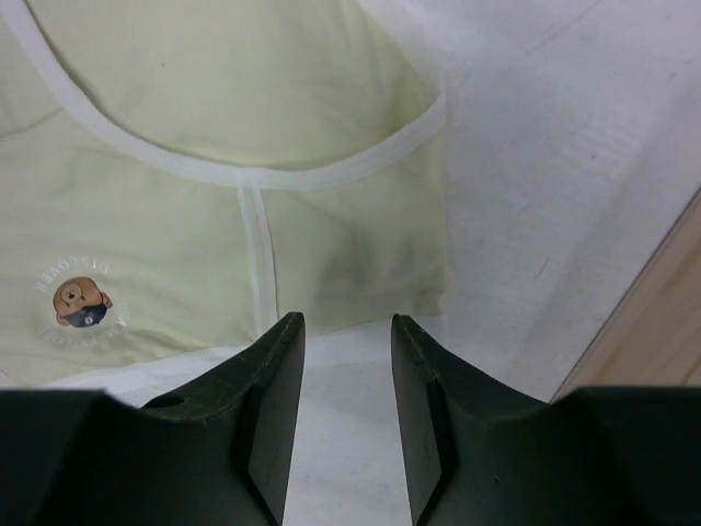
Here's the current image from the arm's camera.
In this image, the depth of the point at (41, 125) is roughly 6.0 inches.
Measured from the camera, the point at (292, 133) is 6.0 inches away.
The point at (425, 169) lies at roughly 6.2 inches from the camera.
